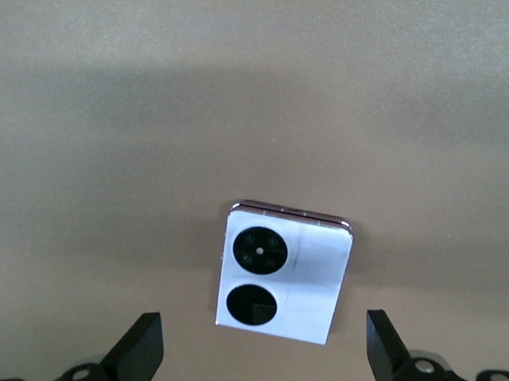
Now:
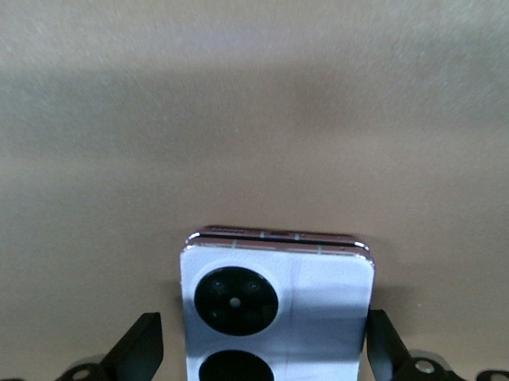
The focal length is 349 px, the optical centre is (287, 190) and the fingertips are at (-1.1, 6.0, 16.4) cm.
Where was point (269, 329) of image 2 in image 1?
[278, 272]
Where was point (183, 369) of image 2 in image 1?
[214, 297]
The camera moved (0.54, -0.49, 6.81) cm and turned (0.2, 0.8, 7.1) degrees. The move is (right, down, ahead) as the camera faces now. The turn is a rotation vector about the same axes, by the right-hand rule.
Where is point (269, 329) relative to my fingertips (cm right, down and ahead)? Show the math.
Same point in image 1: (278, 272)
Lens distortion: small
Corrected for the turn = (278, 272) rotated by (-0.2, -0.8, -7.1) degrees = (283, 274)
Parallax in y = 274 - 329 = -55 px
Pixels from centre = 274 - 190 = 84 px
Depth = (focal length * move down - pixels from centre * move ahead) / parallax = (349 * (-0.49) - 84 * 6.81) / (-55) = (-171.01 - 572.04) / (-55) = -743.05 / (-55) = 13.5 cm
Right of the camera = (x - centre x) * depth / focal length = (269 - 287) * 13.5 / 349 = -0.7 cm
Down from the camera = (y - centre y) * depth / focal length = (329 - 190) * 13.5 / 349 = 5.4 cm
Offset = (right, down, depth) - fingertips = (-0.7, 5.4, 13.5) - (-1.1, 6.0, 16.4) = (0.4, -0.6, -2.9) cm
Between the fingers? maybe
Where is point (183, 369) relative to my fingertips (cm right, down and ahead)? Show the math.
Same point in image 1: (214, 297)
Lens distortion: small
Corrected for the turn = (214, 297) rotated by (-0.2, -0.8, -7.1) degrees = (223, 307)
Parallax in y = 307 - 369 = -62 px
Pixels from centre = 307 - 190 = 117 px
Depth = (focal length * move down - pixels from centre * move ahead) / parallax = (349 * (-0.49) - 117 * 6.81) / (-62) = (-171.01 - 796.77) / (-62) = -967.78 / (-62) = 15.6 cm
Right of the camera = (x - centre x) * depth / focal length = (183 - 287) * 15.6 / 349 = -4.6 cm
Down from the camera = (y - centre y) * depth / focal length = (369 - 190) * 15.6 / 349 = 8.0 cm
Offset = (right, down, depth) - fingertips = (-4.6, 8.0, 15.6) - (-1.1, 6.0, 16.4) = (-3.5, 2.0, -0.8) cm
Between the fingers? no
